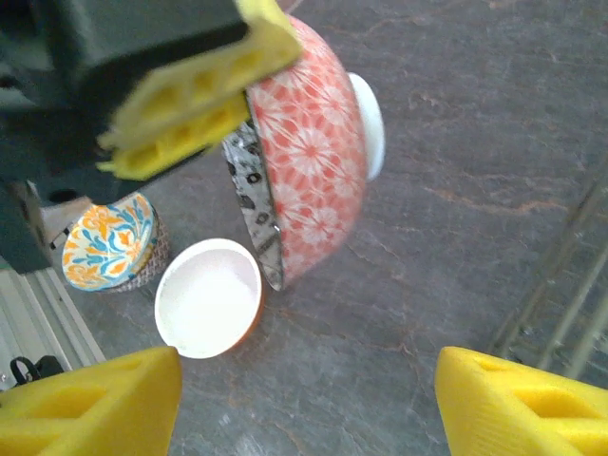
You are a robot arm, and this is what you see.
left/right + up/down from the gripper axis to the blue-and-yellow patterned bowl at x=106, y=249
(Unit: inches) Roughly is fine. You'd move 10 in to the left and 6 in down.
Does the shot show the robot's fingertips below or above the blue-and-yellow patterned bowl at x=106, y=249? In the shot, the robot's fingertips are below the blue-and-yellow patterned bowl at x=106, y=249.
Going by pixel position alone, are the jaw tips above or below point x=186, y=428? In the shot, the jaw tips are above point x=186, y=428.
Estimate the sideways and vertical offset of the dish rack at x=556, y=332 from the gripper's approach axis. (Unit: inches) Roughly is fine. To line the gripper up with the dish rack at x=556, y=332 in its own frame, it should move 8 in to the right and 6 in down.
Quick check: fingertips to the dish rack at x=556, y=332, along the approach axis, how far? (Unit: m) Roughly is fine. Approximately 0.17 m.
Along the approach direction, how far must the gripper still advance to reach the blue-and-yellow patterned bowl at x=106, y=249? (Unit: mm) Around 321 mm forward.
